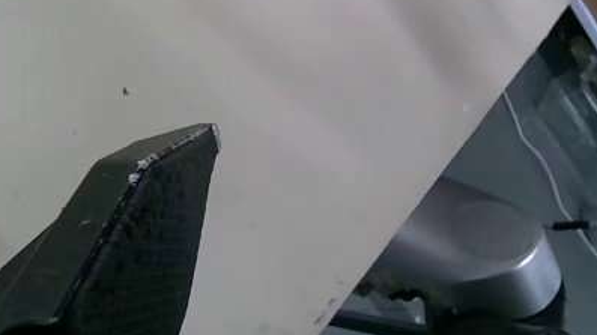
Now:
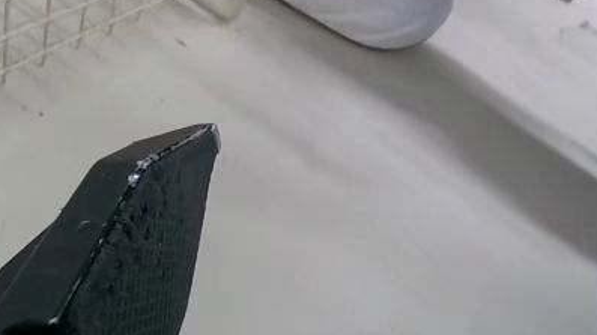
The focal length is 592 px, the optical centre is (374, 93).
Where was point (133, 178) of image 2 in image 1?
on the gripper
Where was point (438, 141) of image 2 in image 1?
out of view
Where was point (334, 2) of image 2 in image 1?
out of view
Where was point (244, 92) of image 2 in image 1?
out of view
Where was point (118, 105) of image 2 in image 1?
out of view
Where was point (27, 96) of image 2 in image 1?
out of view
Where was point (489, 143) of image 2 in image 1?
out of view
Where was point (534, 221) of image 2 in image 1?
out of view
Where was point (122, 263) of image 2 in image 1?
on the gripper
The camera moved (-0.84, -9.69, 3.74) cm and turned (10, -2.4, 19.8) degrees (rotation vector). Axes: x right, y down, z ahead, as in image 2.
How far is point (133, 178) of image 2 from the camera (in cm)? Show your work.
In image 1: it moves with the camera, so can't triangulate
Depth: about 7.1 cm
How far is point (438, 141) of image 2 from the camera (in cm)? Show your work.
In image 1: out of view, so can't triangulate
Depth: about 27.1 cm
